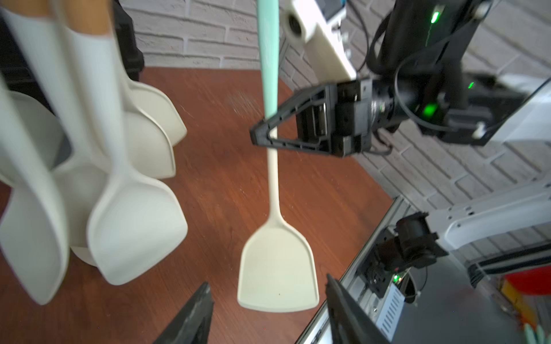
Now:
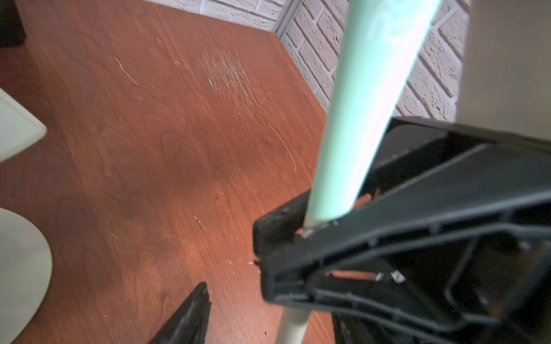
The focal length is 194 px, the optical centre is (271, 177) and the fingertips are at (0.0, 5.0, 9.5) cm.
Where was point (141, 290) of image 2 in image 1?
[219, 226]
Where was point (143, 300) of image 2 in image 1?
[220, 230]
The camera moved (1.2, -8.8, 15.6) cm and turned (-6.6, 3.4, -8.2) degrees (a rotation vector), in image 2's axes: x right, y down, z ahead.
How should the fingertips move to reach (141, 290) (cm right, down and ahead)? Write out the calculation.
Same point in image 1: (219, 226)
Lens distortion: small
With the camera's turn undone = (219, 226) rotated by (6.6, -3.4, 8.2) degrees = (203, 195)
Disparity in y = 195 - 290 = -95 px
Pixels from centre = 195 - 177 = 18 px
Depth = (focal length * move down - pixels from centre * move ahead) / disparity = (194 * (-8.8) - 18 * 15.6) / (-95) = (-1707.2 - 280.8) / (-95) = -1988 / (-95) = 20.9 cm
Right of the camera ≈ -14.1 cm
Down from the camera ≈ 11.5 cm
Offset = (right, down, depth) - fingertips = (-14.1, 11.5, 20.9) - (0.0, 5.0, 9.5) = (-14.1, 6.5, 11.4) cm
Between the fingers? no
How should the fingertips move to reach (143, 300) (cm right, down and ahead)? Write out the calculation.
Same point in image 1: (220, 230)
Lens distortion: small
With the camera's turn undone = (220, 230) rotated by (6.6, -3.4, 8.2) degrees = (203, 199)
Disparity in y = 199 - 300 = -101 px
Pixels from centre = 199 - 177 = 22 px
Depth = (focal length * move down - pixels from centre * move ahead) / disparity = (194 * (-8.8) - 22 * 15.6) / (-101) = (-1707.2 - 343.2) / (-101) = -2050.4 / (-101) = 20.3 cm
Right of the camera ≈ -13.5 cm
Down from the camera ≈ 12.1 cm
Offset = (right, down, depth) - fingertips = (-13.5, 12.1, 20.3) - (0.0, 5.0, 9.5) = (-13.5, 7.1, 10.8) cm
Between the fingers? no
